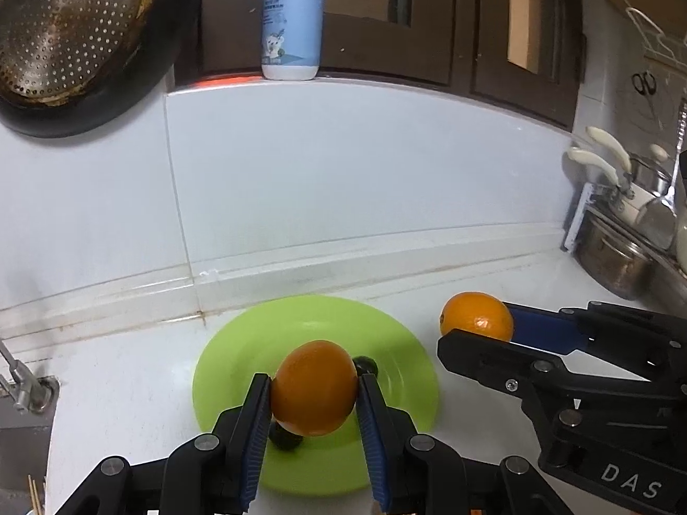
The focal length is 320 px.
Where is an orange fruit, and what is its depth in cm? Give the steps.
Position in the image: (316, 381)
Endpoints: (313, 341), (313, 436)
Size in the image = 436 - 341 = 95 px
Real size ≈ 3.5 cm
Distance = focal length · real size / size in the image = 320 · 3.5 / 95 = 11.8 cm
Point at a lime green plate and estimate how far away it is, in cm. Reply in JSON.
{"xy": [324, 466], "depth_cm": 21.8}
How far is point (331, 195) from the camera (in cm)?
34.3
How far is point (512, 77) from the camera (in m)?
0.360
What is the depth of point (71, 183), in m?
0.233
